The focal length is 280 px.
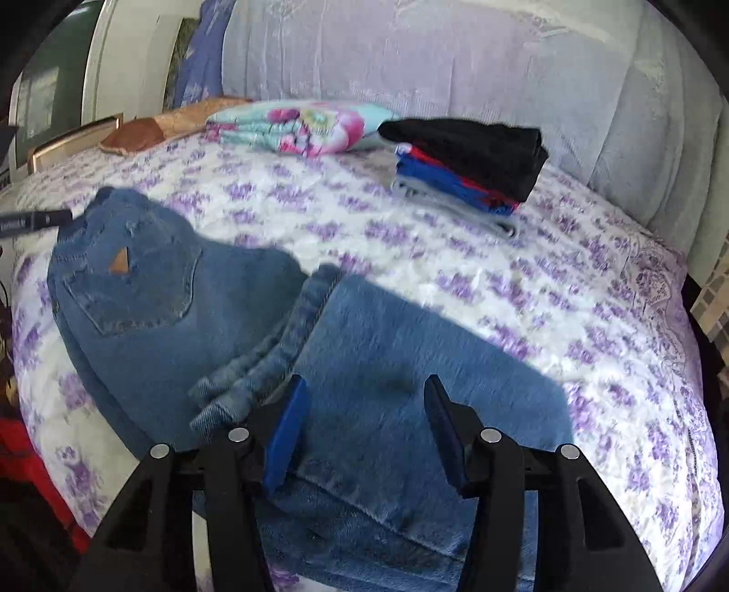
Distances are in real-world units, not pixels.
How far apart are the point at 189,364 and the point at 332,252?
18.4 cm

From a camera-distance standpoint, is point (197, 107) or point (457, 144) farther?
point (197, 107)

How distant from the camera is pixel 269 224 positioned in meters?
0.297

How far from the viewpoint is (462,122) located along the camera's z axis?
41.5 cm

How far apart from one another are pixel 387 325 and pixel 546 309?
0.254m

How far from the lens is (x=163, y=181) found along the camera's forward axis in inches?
12.84

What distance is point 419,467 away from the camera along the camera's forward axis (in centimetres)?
10.3

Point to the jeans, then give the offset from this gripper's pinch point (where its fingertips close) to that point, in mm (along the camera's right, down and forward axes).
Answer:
(192,314), offset (-109, -34, 21)

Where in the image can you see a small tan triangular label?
(120, 263)

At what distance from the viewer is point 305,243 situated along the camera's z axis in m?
0.280

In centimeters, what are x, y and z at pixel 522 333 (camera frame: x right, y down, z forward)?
(15.0, 2.2, 24.1)

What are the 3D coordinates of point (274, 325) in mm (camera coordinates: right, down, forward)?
(-54, 9, 157)

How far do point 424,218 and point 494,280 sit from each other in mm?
148

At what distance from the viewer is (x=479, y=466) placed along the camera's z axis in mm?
65

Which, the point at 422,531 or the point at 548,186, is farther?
the point at 548,186

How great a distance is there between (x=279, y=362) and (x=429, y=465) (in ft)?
0.270

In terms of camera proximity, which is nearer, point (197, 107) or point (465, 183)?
point (465, 183)

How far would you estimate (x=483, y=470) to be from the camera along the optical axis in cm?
6.3

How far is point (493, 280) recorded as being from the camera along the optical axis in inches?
11.87
